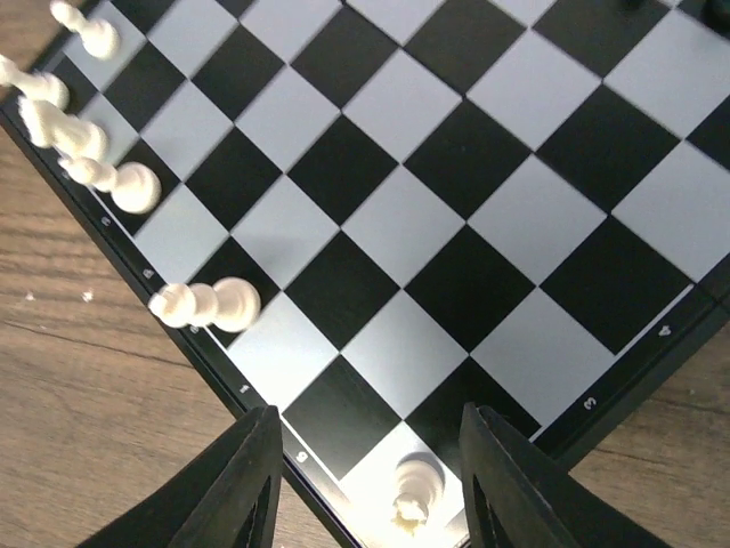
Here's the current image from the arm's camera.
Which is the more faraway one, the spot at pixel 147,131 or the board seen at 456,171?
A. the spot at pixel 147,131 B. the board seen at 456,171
A
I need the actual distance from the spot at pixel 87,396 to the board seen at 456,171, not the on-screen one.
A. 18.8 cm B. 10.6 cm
A
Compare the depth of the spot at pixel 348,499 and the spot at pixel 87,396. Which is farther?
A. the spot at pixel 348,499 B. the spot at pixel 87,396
B
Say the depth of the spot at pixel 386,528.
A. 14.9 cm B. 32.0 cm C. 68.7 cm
A
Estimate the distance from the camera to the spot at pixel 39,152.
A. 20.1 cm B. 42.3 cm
A
